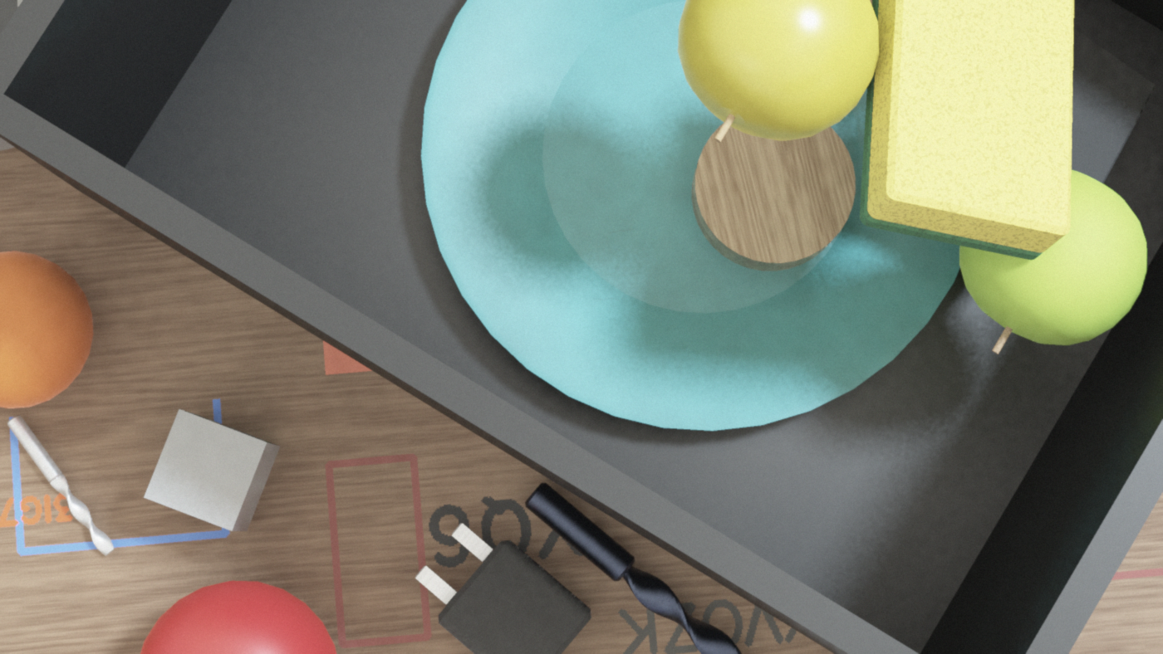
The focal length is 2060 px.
[request] the charger at x=507, y=602 further than 130 cm from cam
1. No
2. Yes
[reply] 1
[request] What's the distance from my viewpoint to the plate at x=619, y=239?
1. 31 cm
2. 83 cm
3. 51 cm
4. 136 cm
[reply] 2
[request] I need the actual distance from the surface at x=7, y=145 to the charger at x=507, y=602, not the on-screen one.
1. 13 cm
2. 28 cm
[reply] 2
[request] Estimate the camera's range to the surface at x=759, y=181.
1. 50 cm
2. 81 cm
[reply] 2
[request] What distance separates the surface at x=304, y=7 from the camera?
1. 43 cm
2. 165 cm
3. 85 cm
[reply] 3
[request] Depth reading at the surface at x=210, y=524?
1. 39 cm
2. 83 cm
[reply] 2
